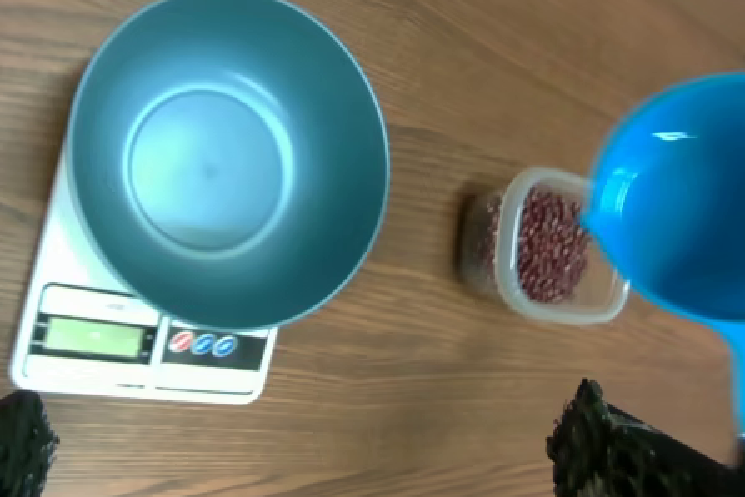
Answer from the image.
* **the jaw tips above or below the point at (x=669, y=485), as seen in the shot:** above
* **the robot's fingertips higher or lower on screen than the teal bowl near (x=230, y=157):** lower
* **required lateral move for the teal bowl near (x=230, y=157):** left
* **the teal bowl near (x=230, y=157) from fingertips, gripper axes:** left 5.1 centimeters, down 3.2 centimeters and forward 24.6 centimeters
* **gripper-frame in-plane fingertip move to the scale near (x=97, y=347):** left 12.5 centimeters and down 12.4 centimeters
